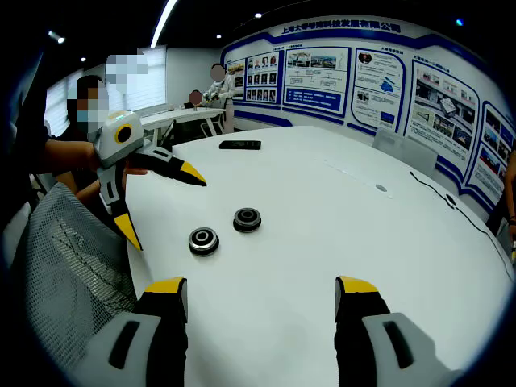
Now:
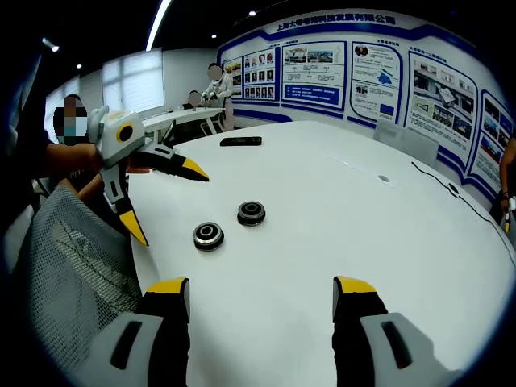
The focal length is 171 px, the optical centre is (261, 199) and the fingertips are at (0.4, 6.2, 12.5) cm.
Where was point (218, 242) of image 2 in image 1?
[213, 248]
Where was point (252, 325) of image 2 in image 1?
[247, 329]
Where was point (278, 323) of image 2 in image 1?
[273, 328]
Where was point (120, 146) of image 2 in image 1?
[118, 147]
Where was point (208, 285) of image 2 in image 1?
[204, 288]
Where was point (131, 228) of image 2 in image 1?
[125, 232]
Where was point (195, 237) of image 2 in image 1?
[190, 242]
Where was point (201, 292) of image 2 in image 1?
[197, 294]
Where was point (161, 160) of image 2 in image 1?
[159, 163]
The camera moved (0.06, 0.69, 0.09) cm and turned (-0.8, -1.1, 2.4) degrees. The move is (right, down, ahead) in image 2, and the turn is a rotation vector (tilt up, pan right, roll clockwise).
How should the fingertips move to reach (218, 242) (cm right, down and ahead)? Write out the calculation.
Match in image 1: (213, 248)
Lens distortion: small
Without the rotation = (213, 248) rotated by (0.8, 1.1, -2.4) degrees = (219, 247)
Parallax in y = 247 - 242 = 5 px, too small to triangulate
Depth by eye: about 21.9 cm
Right of the camera: about -5.7 cm
Down from the camera: about 5.8 cm
From the fingertips = (right, down, depth) - fingertips = (-5.7, 5.8, 21.9) - (0.4, 6.2, 12.5) = (-6.1, -0.4, 9.4) cm
If I closed now, would that point be between the fingertips? no
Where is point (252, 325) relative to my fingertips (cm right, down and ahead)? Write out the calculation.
Match in image 1: (247, 329)
Lens distortion: too large to triangulate
Depth by eye: about 14.0 cm
Right of the camera: about -0.9 cm
Down from the camera: about 12.8 cm
From the fingertips = (right, down, depth) - fingertips = (-0.9, 12.8, 14.0) - (0.4, 6.2, 12.5) = (-1.3, 6.6, 1.5) cm
If I closed now, would that point be between the fingertips? no
